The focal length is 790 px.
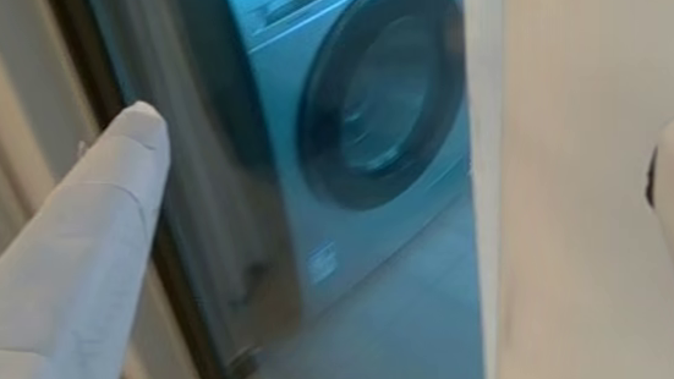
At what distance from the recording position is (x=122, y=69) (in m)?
1.016

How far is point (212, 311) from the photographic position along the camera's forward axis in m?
1.313

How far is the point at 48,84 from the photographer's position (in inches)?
42.00

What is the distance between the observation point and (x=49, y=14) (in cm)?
102.3

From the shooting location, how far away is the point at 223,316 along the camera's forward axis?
1322 mm

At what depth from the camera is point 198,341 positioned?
137.1 cm

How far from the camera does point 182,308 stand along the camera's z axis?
134.3 cm
